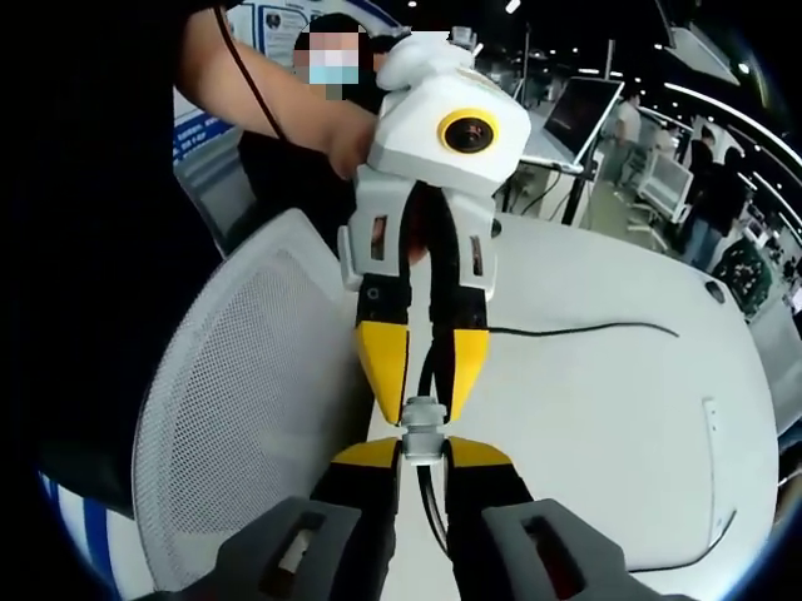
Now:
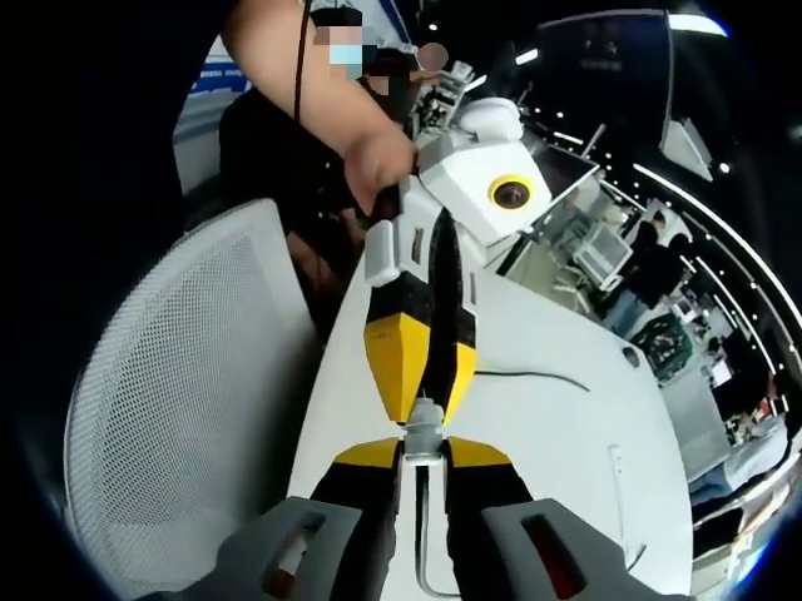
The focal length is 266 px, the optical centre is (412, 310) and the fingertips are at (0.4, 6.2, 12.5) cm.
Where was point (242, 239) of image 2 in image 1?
[277, 252]
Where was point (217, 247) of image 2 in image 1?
[253, 265]
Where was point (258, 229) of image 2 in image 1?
[292, 239]
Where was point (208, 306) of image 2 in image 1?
[259, 320]
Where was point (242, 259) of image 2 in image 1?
[282, 270]
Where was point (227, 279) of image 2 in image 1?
[273, 292]
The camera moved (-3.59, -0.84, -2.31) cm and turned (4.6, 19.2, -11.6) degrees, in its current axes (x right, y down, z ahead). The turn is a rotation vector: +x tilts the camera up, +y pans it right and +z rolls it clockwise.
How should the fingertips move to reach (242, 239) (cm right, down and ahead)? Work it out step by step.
Match in image 1: (277, 252)
Lens distortion: too large to triangulate
Estimated depth ~ 23.6 cm
Right of the camera ~ -18.3 cm
Down from the camera ~ -7.7 cm
Offset = (right, down, depth) - fingertips = (-18.3, -7.7, 23.6) - (0.4, 6.2, 12.5) = (-18.7, -13.9, 11.1) cm
Would closing now pinch that exact spot? no
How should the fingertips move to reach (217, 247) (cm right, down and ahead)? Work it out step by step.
Match in image 1: (253, 265)
Lens distortion: too large to triangulate
Estimated depth ~ 20.3 cm
Right of the camera ~ -19.1 cm
Down from the camera ~ -6.2 cm
Offset = (right, down, depth) - fingertips = (-19.1, -6.2, 20.3) - (0.4, 6.2, 12.5) = (-19.5, -12.4, 7.8) cm
Would closing now pinch that exact spot? no
